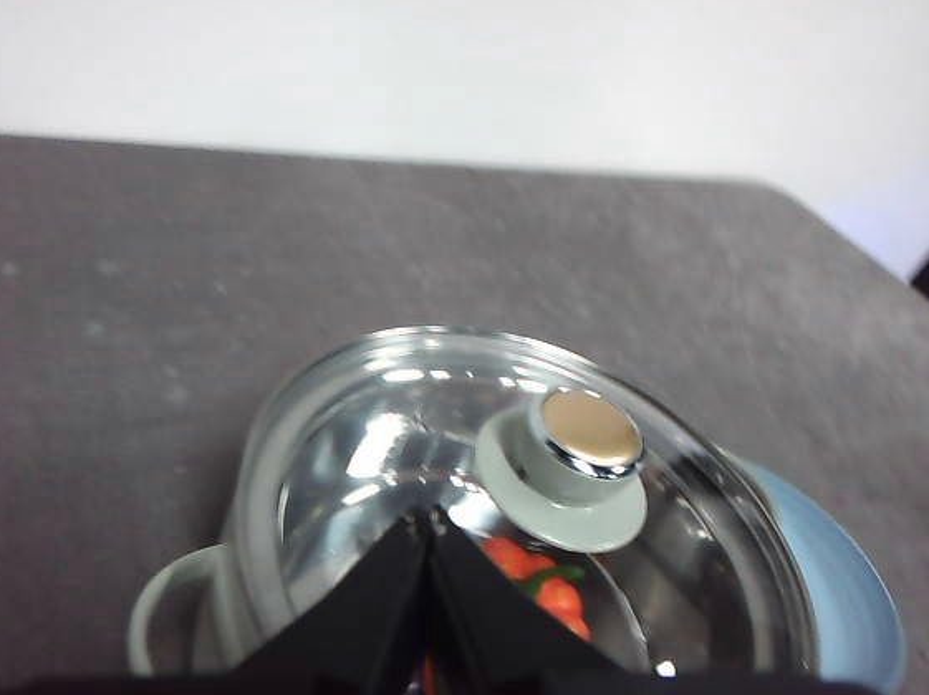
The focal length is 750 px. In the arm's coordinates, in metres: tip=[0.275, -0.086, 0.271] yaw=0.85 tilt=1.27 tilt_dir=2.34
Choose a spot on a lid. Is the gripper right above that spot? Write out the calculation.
Lid: pixel (583, 485)
Going straight down, the gripper lands: below the image
Offset right in the image ≈ 0.076 m
Offset up in the image ≈ 0.095 m
Image right, in the arm's axes = (cos(yaw), sin(yaw)) = (cos(0.85), sin(0.85)) = (0.660, 0.751)
Image up, in the arm's axes = (-sin(yaw), cos(yaw)) = (-0.751, 0.660)
Move = offset right × image right + offset up × image up = 0.076 × (0.660, 0.751) + 0.095 × (-0.751, 0.660) = (-0.021, 0.120) m
New position = tip + move = (0.275, -0.086) + (-0.021, 0.120) = (0.254, 0.034) m
Distance to move = √((-0.021)² + 0.120²) = 0.122 m
Lined up (within 0.02 m)? 0.122 ≥ 0.02, so no
